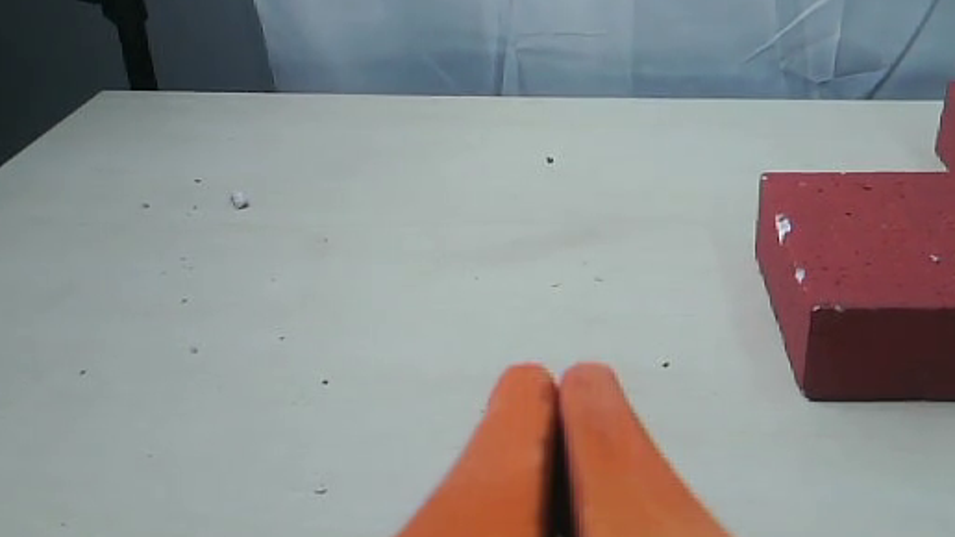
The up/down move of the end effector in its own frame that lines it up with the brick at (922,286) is 99 mm down.
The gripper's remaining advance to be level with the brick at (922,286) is 246 mm.
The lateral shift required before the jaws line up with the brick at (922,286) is 156 mm right.
